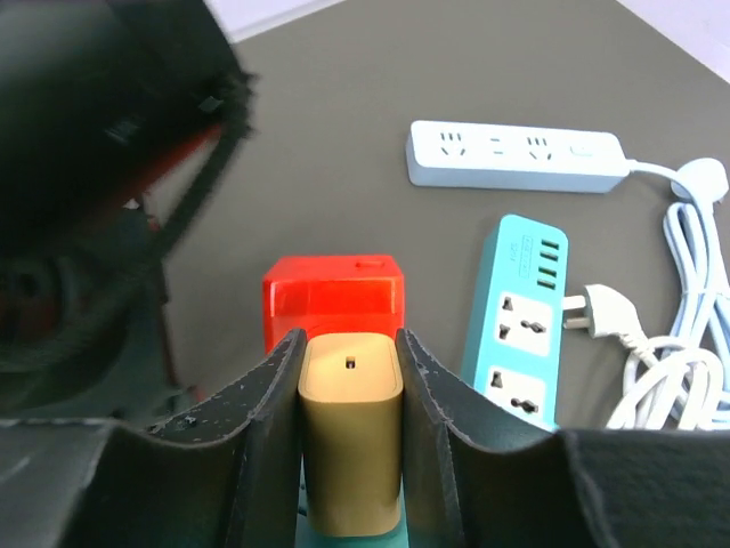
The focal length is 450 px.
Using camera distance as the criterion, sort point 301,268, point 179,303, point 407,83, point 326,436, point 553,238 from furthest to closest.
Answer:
point 407,83
point 553,238
point 179,303
point 301,268
point 326,436

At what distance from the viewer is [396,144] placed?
1.171ft

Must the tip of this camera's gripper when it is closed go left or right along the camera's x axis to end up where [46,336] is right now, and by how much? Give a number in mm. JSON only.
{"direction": "left", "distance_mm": 81}

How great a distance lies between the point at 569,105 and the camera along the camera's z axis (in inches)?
16.01

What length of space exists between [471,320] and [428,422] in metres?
0.22

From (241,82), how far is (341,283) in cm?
7.9

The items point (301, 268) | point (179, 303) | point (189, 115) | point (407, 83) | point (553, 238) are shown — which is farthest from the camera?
point (407, 83)

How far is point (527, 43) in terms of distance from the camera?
438 millimetres

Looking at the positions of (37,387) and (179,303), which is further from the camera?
(179,303)

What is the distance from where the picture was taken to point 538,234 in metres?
0.30

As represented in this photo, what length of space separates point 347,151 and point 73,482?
335 millimetres

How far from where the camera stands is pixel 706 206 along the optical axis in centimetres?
34.5

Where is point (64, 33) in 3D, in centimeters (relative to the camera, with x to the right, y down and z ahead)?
(-4.5, -3.7, 6.7)

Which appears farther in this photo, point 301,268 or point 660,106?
point 660,106

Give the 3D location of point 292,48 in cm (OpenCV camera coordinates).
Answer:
(-6.3, -20.0, 38.8)

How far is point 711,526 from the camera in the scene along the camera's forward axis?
3.0 cm

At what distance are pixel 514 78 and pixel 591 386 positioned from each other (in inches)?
11.18

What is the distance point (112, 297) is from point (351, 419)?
91 millimetres

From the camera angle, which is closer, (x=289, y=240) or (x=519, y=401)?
(x=519, y=401)

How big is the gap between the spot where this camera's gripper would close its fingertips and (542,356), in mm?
158

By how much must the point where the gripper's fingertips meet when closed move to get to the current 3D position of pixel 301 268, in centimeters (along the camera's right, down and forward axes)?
(-2.0, -2.4, 2.0)

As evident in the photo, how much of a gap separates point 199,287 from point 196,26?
228 millimetres

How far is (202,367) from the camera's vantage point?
0.26 m

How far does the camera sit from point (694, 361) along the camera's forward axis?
0.888 ft

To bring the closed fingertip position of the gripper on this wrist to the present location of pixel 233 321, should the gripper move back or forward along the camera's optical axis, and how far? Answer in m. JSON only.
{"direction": "forward", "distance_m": 0.128}

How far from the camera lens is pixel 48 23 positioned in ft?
0.22

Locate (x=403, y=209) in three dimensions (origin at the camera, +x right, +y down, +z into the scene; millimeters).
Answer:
(28, -50, 331)
